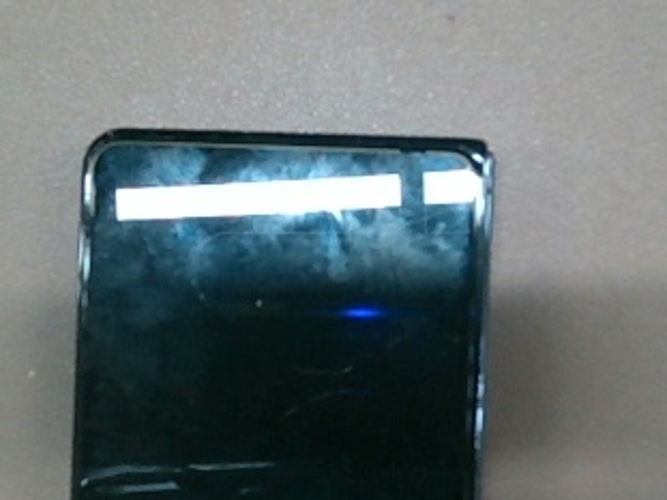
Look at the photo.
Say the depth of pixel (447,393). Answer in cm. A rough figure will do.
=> 14 centimeters
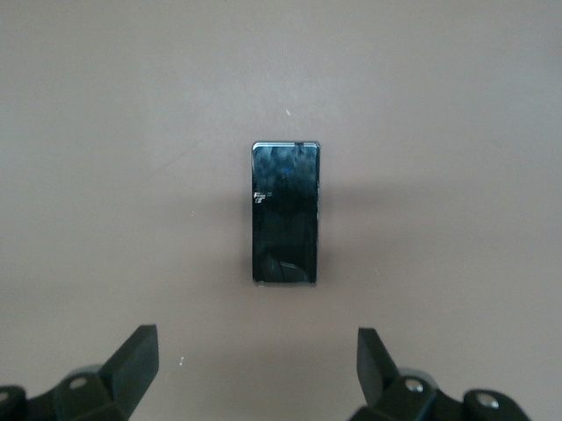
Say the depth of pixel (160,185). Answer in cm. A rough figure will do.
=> 36 centimeters
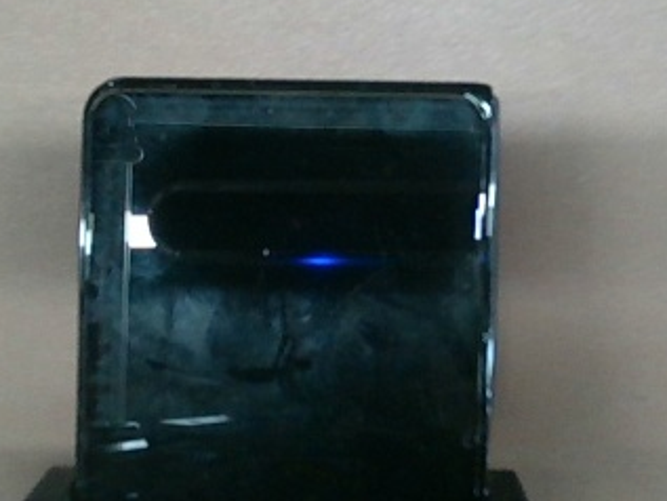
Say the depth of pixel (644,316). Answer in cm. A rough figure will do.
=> 16 centimeters
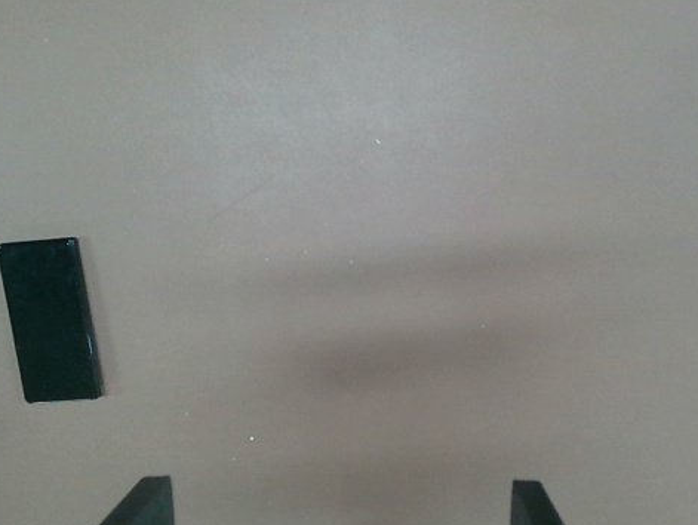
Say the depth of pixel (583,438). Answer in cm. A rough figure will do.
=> 56 centimeters
